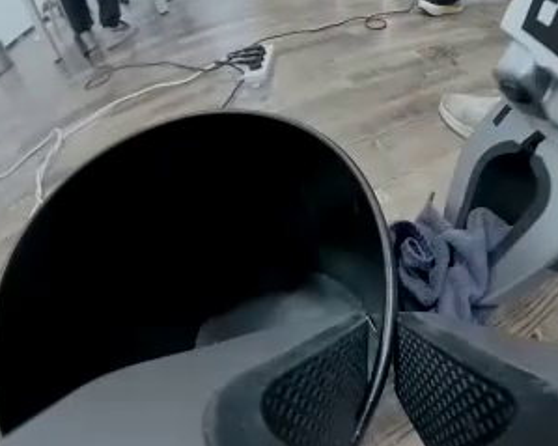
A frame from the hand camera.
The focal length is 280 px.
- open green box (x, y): not in this picture
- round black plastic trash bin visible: yes
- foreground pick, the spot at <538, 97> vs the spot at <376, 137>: the spot at <538, 97>
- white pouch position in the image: not in the image
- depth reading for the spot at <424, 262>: 14.0 cm
